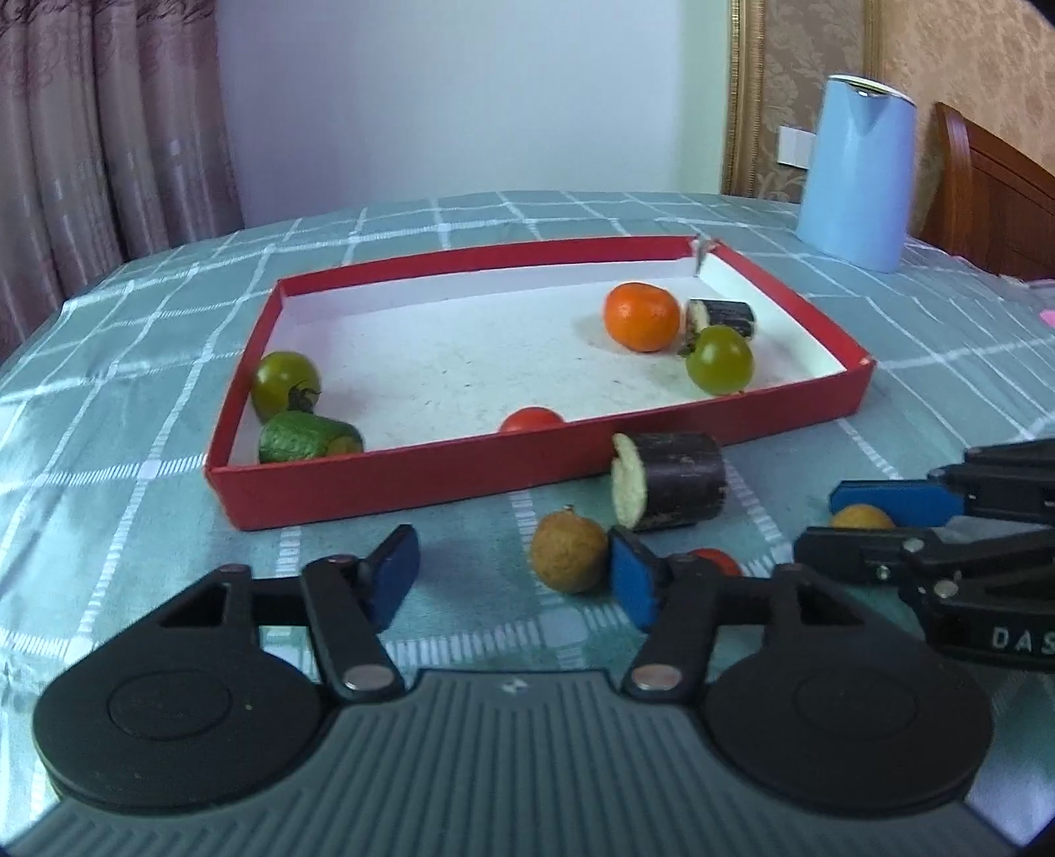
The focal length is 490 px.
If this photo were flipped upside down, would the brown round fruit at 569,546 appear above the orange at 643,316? Yes
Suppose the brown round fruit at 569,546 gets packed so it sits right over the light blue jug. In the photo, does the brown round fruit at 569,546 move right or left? Right
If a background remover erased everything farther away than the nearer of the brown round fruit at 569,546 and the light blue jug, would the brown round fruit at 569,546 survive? Yes
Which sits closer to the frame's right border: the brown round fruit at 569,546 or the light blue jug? The light blue jug
